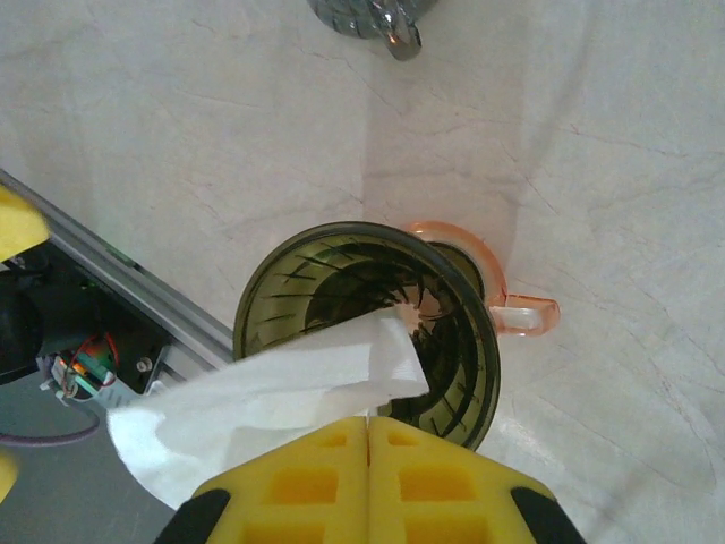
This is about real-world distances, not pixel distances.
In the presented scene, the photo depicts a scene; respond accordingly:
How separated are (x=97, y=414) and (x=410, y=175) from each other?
0.400m

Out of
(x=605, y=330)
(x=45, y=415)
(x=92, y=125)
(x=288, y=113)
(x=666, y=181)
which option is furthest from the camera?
(x=45, y=415)

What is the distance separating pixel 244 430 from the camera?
0.434ft

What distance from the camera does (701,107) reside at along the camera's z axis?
252mm

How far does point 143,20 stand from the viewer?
0.371m

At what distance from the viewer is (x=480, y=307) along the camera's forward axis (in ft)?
0.495

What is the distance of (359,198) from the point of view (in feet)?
1.078

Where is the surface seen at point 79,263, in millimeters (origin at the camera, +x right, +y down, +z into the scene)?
(-268, -10, 427)

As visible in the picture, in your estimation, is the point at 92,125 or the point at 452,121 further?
the point at 92,125

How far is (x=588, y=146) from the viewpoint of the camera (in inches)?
10.78

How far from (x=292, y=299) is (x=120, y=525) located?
0.424 m

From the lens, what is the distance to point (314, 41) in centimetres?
32.4

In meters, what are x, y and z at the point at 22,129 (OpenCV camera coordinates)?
(-0.332, -0.142, 0.437)

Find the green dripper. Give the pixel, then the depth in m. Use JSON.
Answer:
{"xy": [284, 285], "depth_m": 0.185}

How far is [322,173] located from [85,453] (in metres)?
0.397

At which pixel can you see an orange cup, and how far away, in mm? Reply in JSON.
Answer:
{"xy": [532, 314], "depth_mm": 234}

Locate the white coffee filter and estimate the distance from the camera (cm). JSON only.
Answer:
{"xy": [273, 397], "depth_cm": 13.1}

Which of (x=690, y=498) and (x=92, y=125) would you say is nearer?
(x=690, y=498)

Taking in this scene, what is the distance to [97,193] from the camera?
41.4 centimetres

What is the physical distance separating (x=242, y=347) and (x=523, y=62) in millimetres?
243
